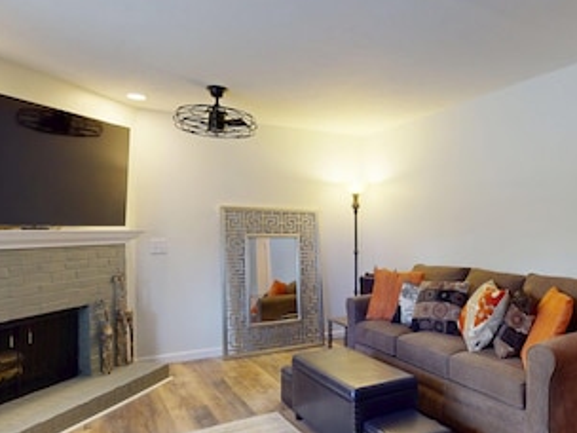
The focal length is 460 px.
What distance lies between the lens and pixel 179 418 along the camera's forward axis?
3351 millimetres

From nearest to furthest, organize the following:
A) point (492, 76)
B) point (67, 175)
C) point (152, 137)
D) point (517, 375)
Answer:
point (517, 375), point (492, 76), point (67, 175), point (152, 137)

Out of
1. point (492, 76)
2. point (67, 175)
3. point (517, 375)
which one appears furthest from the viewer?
point (67, 175)

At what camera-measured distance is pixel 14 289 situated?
3.53 metres

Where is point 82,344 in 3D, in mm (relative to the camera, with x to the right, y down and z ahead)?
(-1591, 1048, 4161)

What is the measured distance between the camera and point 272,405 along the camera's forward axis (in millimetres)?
3450

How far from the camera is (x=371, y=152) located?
548 cm

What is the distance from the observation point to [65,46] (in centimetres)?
325

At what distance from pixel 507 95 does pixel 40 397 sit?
4.11m

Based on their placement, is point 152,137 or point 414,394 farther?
point 152,137

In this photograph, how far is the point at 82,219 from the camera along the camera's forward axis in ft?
13.1

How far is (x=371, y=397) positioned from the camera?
2399 millimetres

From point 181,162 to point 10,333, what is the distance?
200 centimetres

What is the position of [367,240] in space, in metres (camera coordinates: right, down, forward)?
(1.00, 0.29, 5.51)

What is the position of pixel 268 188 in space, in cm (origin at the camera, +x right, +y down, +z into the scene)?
(-15, -30, 518)

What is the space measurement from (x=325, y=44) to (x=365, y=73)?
589mm

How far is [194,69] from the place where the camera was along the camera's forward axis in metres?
3.50

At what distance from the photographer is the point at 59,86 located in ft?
13.1

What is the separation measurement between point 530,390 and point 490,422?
0.39 meters

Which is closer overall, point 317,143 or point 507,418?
point 507,418

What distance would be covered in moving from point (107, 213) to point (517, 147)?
3.39 metres

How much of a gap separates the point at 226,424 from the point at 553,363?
2.13m
